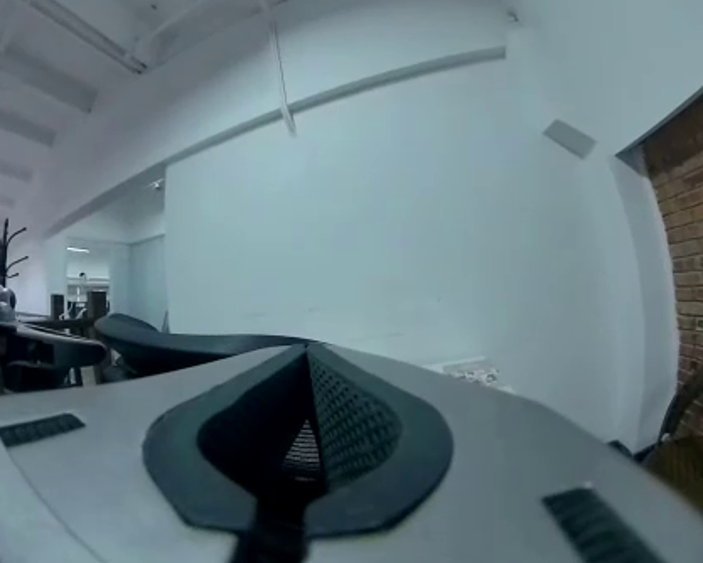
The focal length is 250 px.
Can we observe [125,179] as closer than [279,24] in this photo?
No

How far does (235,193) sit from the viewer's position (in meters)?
1.296

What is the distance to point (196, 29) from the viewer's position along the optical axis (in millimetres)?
1239

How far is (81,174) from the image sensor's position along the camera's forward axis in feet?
5.511

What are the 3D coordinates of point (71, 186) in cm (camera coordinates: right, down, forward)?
(-323.2, -92.0, 174.2)

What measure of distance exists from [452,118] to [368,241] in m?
0.727

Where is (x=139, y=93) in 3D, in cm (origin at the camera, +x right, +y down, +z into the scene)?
(-199.5, -170.5, 144.9)

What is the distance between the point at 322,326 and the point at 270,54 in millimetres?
1706

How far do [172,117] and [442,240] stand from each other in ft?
6.700

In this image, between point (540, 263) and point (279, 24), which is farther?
point (279, 24)

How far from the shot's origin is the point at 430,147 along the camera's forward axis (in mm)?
1074

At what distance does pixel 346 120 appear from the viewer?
1142 millimetres

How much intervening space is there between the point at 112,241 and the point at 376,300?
5.199 m

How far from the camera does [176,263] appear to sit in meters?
1.411

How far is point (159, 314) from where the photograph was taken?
12.545ft

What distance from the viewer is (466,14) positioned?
922 mm
